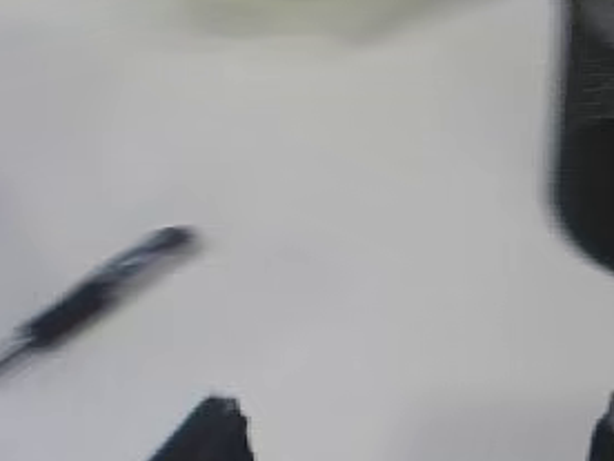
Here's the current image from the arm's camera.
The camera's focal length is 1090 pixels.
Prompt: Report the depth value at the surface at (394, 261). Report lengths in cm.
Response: 40 centimeters

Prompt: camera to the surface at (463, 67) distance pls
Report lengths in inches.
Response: 18 inches

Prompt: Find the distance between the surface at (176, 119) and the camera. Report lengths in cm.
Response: 45 centimeters

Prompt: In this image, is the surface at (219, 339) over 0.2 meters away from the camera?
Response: yes

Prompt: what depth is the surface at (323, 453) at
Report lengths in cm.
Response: 35 centimeters

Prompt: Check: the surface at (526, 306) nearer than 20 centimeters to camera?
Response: no

